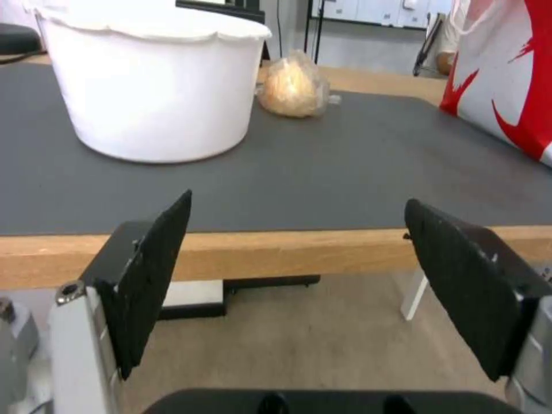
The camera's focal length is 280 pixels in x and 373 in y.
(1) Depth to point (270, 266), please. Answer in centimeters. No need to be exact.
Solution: The depth is 23 cm.
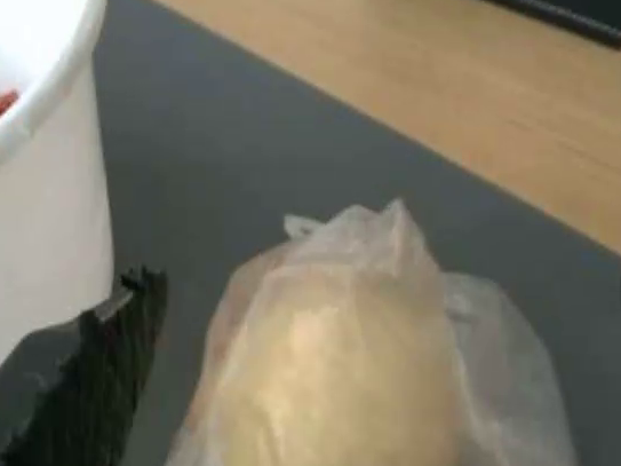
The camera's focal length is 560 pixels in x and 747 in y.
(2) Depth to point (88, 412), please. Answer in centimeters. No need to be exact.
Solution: The depth is 9 cm.
